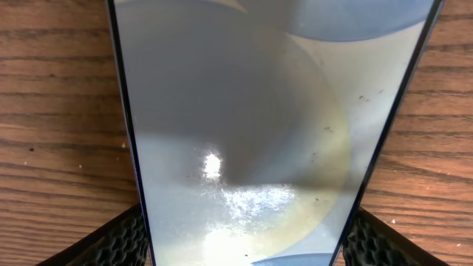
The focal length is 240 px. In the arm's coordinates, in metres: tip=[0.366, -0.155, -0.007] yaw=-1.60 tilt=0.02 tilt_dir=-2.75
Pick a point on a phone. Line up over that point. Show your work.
Phone: pixel (264, 80)
Where the gripper would land: (234, 218)
Error right in the picture ≈ 0.008 m
Error up in the picture ≈ 0.057 m
Picture right, in the arm's axes = (cos(yaw), sin(yaw)) = (cos(-1.60), sin(-1.60)) = (-0.029, -1.000)
Picture up, in the arm's axes = (-sin(yaw), cos(yaw)) = (1.000, -0.029)
Move = error right * picture right + error up * picture up = 0.008 * (-0.029, -1.000) + 0.057 * (1.000, -0.029) = (0.057, -0.010) m
New position = tip + move = (0.366, -0.155) + (0.057, -0.010) = (0.423, -0.165) m
Length of the move = sqrt(0.057^2 + (-0.010)^2) = 0.058 m
Already lined up (within 0.02 m)? 0.058 >= 0.02, so no
